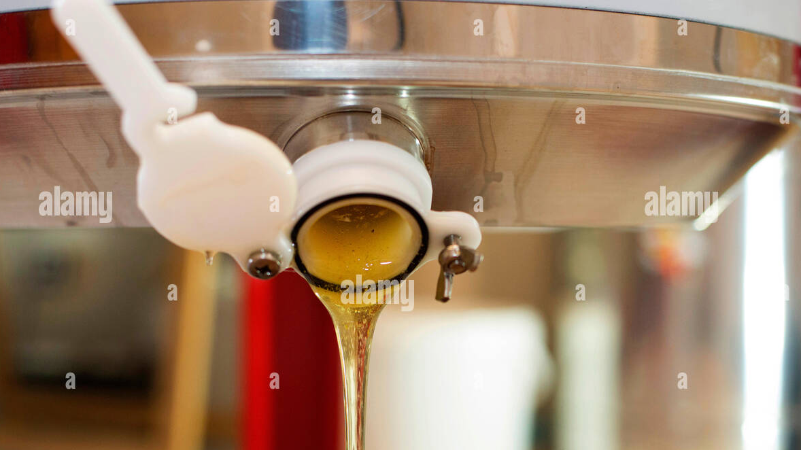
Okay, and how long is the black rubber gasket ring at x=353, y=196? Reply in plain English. Looks like 5.0 centimetres.
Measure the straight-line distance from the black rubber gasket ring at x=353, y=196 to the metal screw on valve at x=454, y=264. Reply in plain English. Around 4.6 centimetres.
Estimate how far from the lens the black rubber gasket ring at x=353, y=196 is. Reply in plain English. Estimated at 44.8 centimetres.
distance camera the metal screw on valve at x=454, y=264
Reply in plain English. Approximately 46.7 centimetres.
